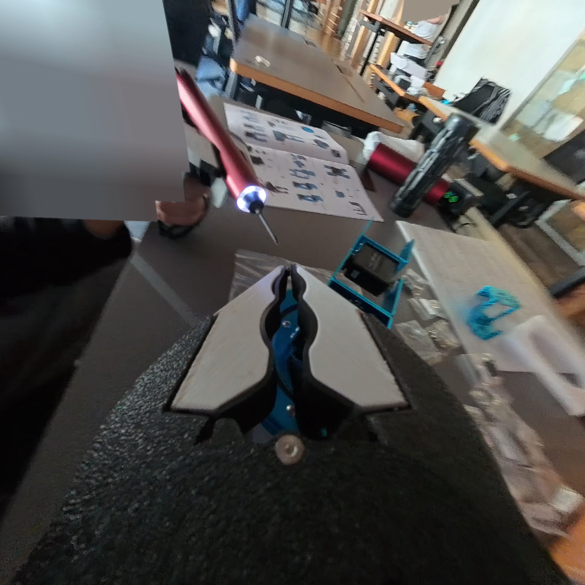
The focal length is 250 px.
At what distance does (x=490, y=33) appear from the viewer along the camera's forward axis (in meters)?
4.41

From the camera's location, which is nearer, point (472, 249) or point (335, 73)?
point (472, 249)

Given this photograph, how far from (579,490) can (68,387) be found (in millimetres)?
501

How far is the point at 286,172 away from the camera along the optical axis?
488 millimetres

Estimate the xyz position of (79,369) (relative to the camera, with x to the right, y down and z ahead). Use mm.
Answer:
(-167, 60, 192)

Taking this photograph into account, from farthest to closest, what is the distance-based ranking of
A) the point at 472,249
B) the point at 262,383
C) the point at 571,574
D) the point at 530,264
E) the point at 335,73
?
the point at 530,264, the point at 335,73, the point at 472,249, the point at 571,574, the point at 262,383

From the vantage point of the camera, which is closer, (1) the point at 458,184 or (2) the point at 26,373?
(2) the point at 26,373

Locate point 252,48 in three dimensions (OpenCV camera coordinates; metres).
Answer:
(-0.177, -1.086, 1.092)

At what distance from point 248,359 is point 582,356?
22.09 inches

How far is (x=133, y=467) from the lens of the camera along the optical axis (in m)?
0.05

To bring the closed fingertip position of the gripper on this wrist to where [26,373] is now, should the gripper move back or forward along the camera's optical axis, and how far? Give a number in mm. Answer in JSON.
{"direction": "forward", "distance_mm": 175}

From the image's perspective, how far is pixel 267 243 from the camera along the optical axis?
0.35m

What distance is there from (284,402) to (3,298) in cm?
40.0

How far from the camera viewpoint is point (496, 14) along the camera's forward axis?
432.9cm

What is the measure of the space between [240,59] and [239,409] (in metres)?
1.23

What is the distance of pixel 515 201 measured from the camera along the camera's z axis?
58.74 inches

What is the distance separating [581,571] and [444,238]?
0.47 metres

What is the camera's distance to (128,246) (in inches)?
12.58

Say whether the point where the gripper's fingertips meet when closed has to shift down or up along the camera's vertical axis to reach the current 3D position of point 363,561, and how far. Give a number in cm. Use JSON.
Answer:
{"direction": "down", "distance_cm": 5.7}

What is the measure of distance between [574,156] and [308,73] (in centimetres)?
212.5

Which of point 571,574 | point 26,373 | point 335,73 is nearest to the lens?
point 571,574

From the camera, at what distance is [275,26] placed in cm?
182.4

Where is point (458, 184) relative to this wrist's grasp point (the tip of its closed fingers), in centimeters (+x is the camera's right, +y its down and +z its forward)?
(40.7, -25.0, 45.0)

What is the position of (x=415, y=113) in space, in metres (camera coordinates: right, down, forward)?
(1.450, -2.109, 2.887)

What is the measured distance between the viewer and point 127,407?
63 mm

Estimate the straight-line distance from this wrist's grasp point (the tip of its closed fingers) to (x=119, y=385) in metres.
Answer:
0.17
